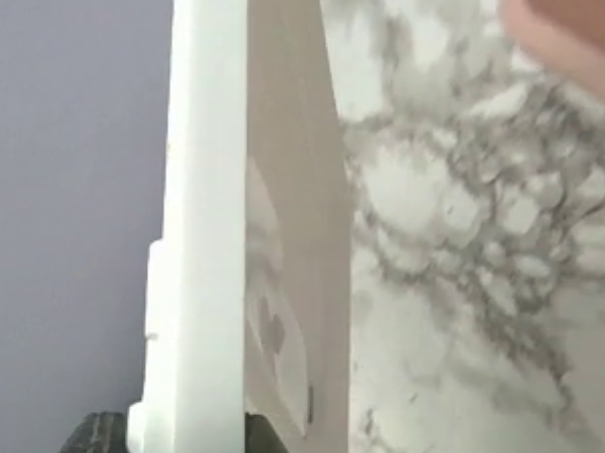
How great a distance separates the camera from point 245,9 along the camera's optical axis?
0.15 metres

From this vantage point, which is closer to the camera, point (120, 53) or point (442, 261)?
point (442, 261)

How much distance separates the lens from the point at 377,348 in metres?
0.54

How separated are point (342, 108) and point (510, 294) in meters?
0.22

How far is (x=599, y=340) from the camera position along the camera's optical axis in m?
0.42

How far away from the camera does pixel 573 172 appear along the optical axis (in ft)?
1.53

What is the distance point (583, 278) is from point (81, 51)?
42.8 centimetres

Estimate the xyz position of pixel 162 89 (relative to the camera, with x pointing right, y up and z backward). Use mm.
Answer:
(-116, 111, -730)

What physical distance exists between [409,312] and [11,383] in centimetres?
37.6

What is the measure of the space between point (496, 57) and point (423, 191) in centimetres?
8.6

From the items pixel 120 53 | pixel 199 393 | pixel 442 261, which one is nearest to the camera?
pixel 199 393

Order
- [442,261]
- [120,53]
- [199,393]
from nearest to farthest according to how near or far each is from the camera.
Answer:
[199,393], [442,261], [120,53]

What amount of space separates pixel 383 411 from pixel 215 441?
1.365ft

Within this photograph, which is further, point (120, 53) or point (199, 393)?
point (120, 53)

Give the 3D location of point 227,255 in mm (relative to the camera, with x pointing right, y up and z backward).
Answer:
(-11, -4, -127)

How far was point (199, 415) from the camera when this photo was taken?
0.12 m

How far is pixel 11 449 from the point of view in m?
0.73

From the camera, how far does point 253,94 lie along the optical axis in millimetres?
146

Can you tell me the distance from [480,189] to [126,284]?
357mm

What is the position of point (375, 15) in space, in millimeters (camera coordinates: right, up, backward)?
(49, 145, -638)

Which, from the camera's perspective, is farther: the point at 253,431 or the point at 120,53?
the point at 120,53

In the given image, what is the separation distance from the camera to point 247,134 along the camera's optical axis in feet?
0.45

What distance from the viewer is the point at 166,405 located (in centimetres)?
11.6
